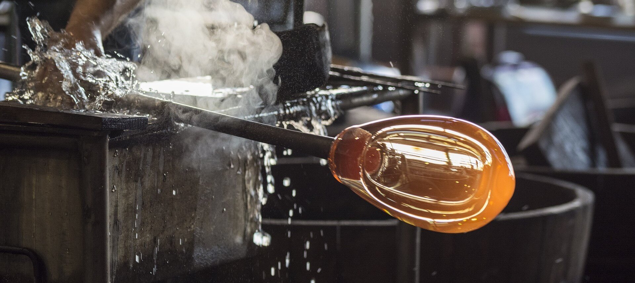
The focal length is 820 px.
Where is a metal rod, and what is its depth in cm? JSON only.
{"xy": [244, 128], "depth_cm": 97.4}
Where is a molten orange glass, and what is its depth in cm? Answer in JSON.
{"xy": [427, 170], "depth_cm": 89.7}
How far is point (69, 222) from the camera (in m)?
0.937
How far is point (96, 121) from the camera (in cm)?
86.3
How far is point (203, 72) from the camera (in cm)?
122.3
